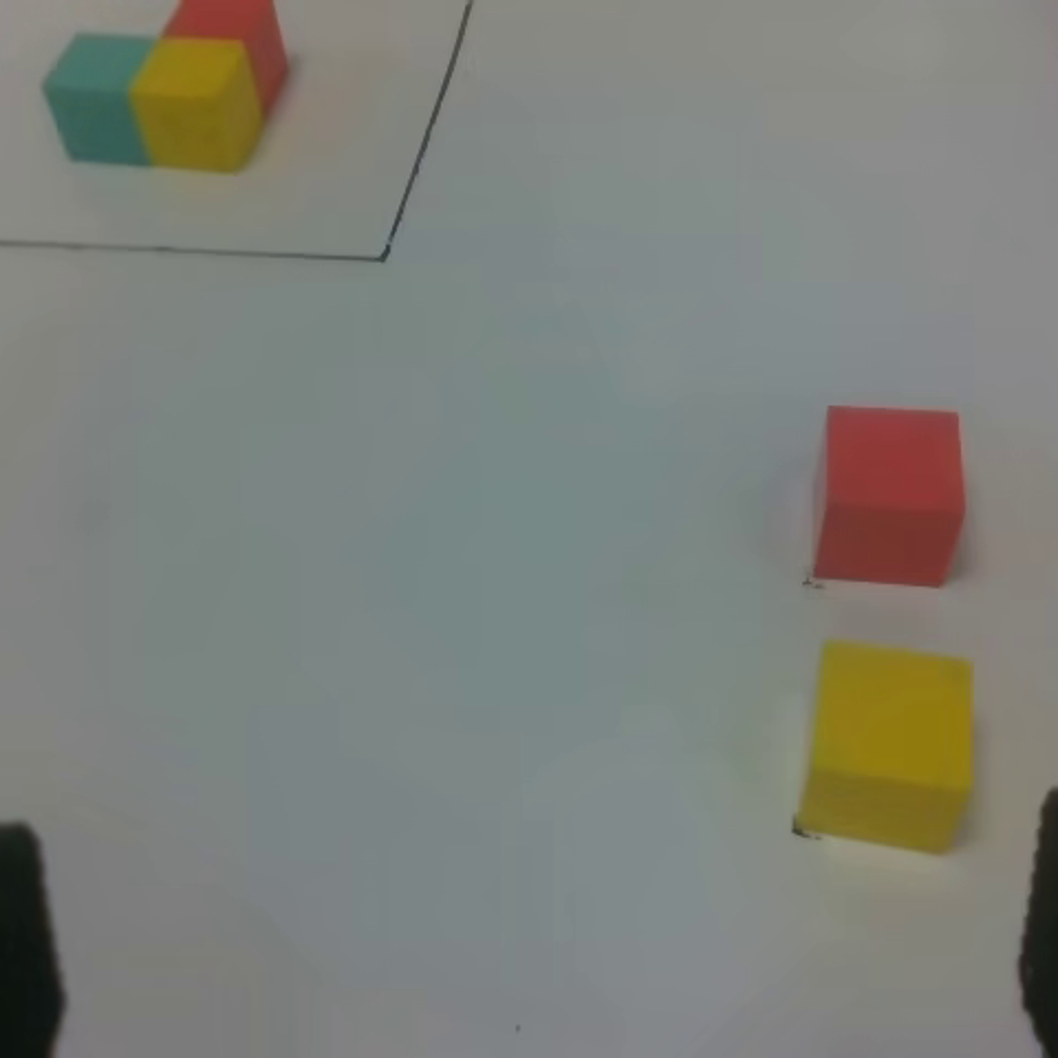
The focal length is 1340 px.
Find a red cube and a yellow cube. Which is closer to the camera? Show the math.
Red cube: at (889, 497), depth ≈ 40.5 cm
Yellow cube: at (889, 748), depth ≈ 35.4 cm
Depths: 35.4 < 40.5
Closer: yellow cube
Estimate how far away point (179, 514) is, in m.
0.48
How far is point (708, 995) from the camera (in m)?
0.35
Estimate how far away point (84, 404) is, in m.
0.52
